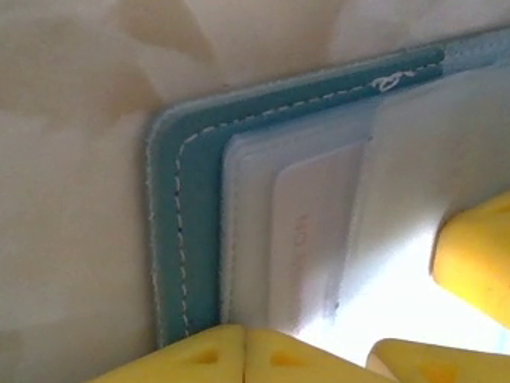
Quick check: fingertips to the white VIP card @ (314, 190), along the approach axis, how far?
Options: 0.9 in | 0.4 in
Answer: 0.4 in
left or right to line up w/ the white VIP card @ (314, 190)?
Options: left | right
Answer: right
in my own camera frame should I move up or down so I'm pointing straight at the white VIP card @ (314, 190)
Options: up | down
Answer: up
